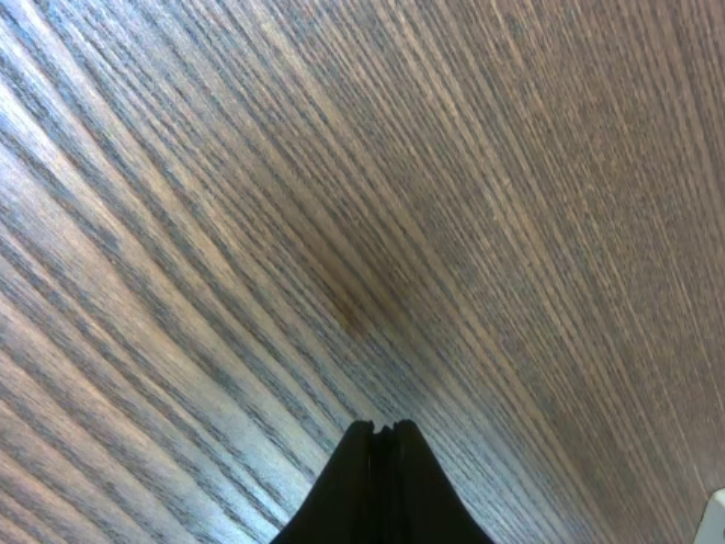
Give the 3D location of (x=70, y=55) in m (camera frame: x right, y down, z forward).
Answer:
(-0.046, -0.034, 0.079)

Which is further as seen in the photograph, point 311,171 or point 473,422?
point 473,422

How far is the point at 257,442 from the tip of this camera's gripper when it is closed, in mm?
33

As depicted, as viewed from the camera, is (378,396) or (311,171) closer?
(311,171)

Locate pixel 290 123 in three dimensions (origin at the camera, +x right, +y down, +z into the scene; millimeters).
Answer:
(-13, -27, 89)

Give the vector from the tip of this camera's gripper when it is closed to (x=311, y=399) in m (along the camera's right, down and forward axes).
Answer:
(-0.015, -0.005, 0.017)

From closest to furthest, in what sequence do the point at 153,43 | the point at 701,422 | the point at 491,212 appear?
the point at 153,43
the point at 491,212
the point at 701,422

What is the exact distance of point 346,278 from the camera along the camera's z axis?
10.2cm

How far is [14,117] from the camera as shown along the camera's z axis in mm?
81

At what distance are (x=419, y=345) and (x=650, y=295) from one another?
0.062m

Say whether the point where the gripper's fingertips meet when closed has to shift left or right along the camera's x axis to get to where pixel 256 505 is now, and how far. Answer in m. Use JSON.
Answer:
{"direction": "left", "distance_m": 0.030}

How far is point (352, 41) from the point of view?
86 millimetres

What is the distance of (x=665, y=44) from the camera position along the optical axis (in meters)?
0.098

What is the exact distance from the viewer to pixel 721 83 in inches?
4.09

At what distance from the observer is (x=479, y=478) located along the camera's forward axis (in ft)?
0.434

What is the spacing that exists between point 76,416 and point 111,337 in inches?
0.77

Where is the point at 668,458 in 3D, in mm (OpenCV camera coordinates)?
(96, 58, 147)

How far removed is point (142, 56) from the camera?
0.081m

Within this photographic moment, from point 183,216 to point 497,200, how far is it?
6.3 centimetres

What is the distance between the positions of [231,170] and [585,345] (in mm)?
95

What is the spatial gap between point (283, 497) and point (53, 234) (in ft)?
0.255

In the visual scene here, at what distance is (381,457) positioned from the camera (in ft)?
0.272

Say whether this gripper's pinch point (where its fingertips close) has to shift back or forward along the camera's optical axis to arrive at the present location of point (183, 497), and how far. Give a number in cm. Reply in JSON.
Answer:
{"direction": "forward", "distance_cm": 1.9}

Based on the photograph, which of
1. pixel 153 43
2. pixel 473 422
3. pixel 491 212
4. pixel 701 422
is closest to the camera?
pixel 153 43

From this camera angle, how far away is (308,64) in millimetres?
86

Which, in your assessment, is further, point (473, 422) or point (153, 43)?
point (473, 422)

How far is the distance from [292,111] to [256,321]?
4.2cm
